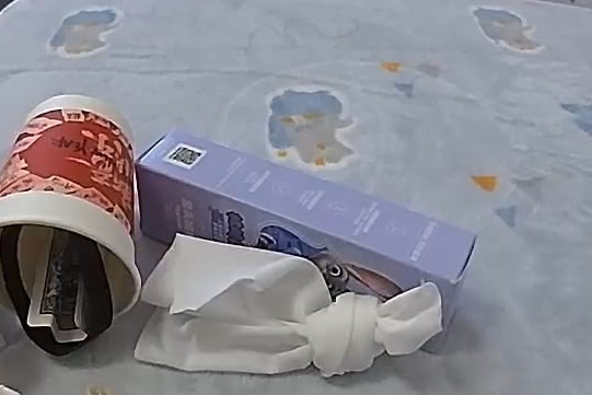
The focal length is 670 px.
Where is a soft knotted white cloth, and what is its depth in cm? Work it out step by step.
Position in the image: (234, 310)
Edge pixels: (143, 295), (420, 345)
Apparent size = √((420 − 143)² + (345 − 295)²) = 281 px
Real size ≈ 11.2 cm
Distance from the camera = focal length × real size ÷ apparent size = 670 × 11.2 ÷ 281 = 26.7 cm
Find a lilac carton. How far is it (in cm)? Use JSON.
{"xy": [198, 186], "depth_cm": 28.7}
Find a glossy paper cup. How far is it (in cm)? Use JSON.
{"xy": [70, 162], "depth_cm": 25.6}
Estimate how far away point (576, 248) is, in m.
0.313
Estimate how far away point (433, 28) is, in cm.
49.7
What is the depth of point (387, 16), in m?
0.510
